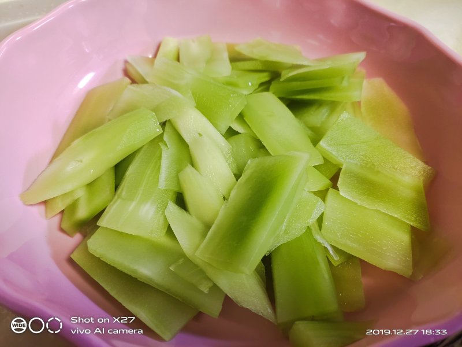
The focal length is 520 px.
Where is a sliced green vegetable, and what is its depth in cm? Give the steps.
Location: (93, 155)
Edge pixels: (22, 200), (154, 115)
Apparent size = √((154 − 22)² + (200 − 115)²) = 157 px
Actual size ≈ 6.2 cm
Depth = focal length × actual size ÷ apparent size = 520 × 6.2 ÷ 157 = 20.5 cm
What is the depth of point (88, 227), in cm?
21.0
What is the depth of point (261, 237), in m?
0.18
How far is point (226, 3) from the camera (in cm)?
26.1
